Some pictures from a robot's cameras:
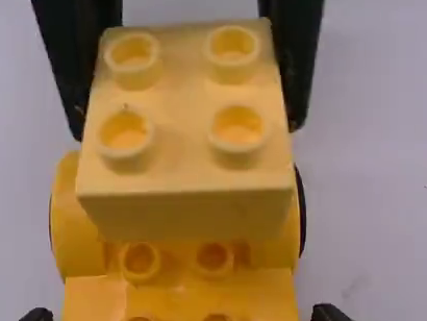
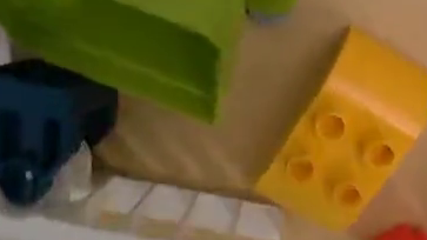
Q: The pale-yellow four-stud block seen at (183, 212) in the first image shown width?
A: About 1.3 inches.
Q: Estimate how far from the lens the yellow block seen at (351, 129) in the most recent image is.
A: I'd say 5.2 inches.
